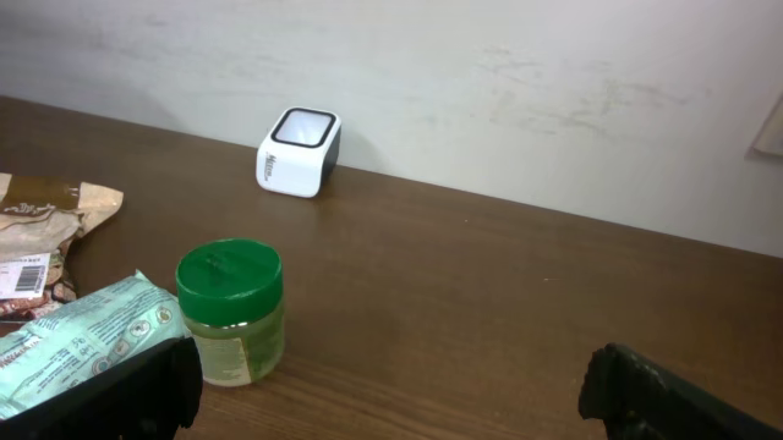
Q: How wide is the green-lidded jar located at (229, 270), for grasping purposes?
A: Approx. 6 cm
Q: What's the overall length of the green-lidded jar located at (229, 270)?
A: Approx. 10 cm
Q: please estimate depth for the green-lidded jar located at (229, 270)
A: Approx. 26 cm
